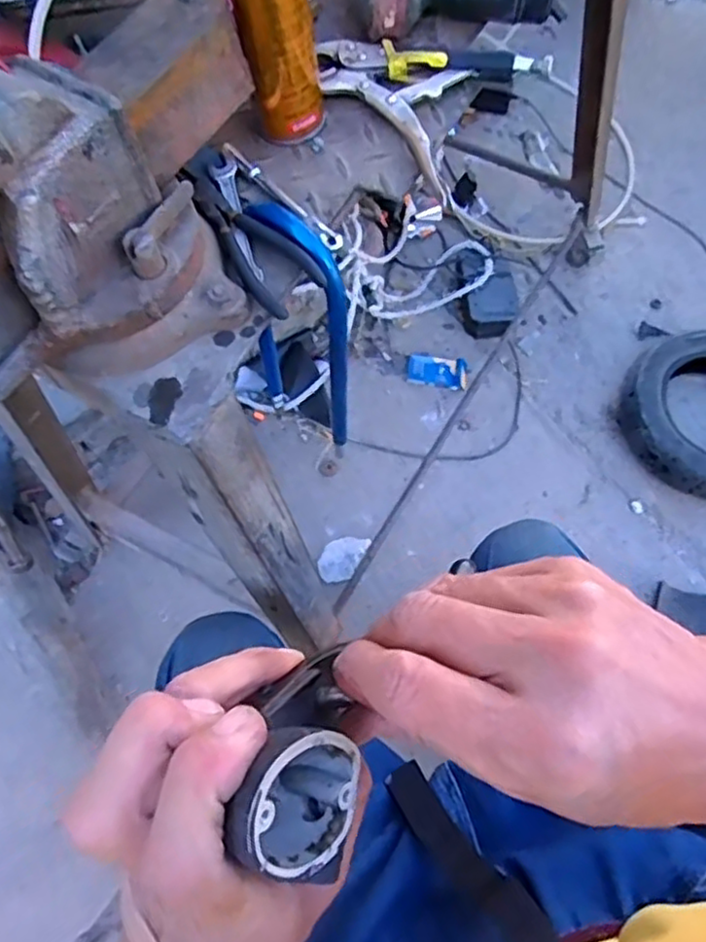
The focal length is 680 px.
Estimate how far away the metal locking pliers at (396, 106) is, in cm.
55.9
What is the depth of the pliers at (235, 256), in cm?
51.6
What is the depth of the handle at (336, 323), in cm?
64.7
